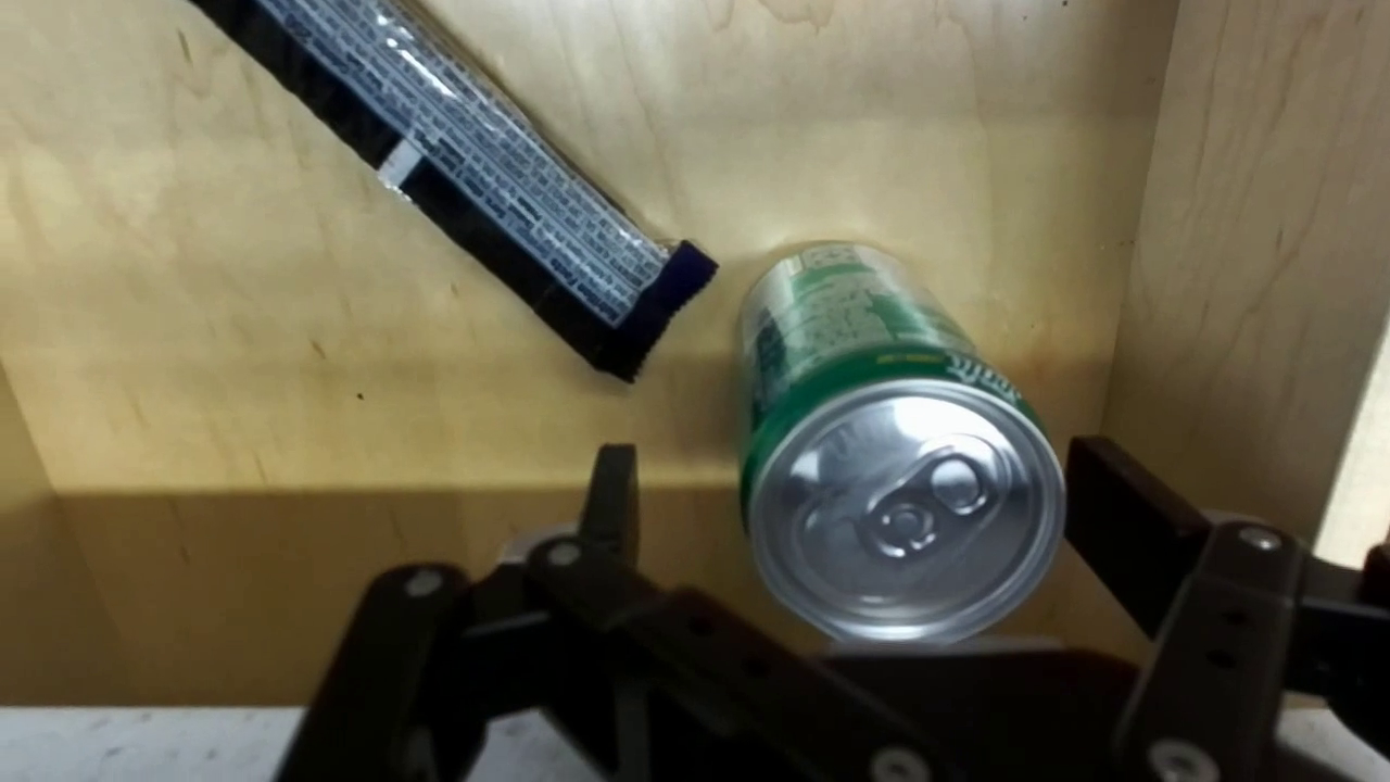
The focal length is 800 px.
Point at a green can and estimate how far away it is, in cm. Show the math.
Pixel: (899, 487)
Edges: (746, 443), (1048, 443)
Apparent size = 1048 - 746 = 302 px
Actual size ~ 5.2 cm
Distance from the camera = focal length * actual size / apparent size = 800 * 5.2 / 302 = 13.8 cm
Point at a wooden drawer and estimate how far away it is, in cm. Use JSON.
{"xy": [301, 416], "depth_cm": 24.7}
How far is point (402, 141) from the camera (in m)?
0.192
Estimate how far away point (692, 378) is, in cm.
23.9
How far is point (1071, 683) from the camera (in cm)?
9.1
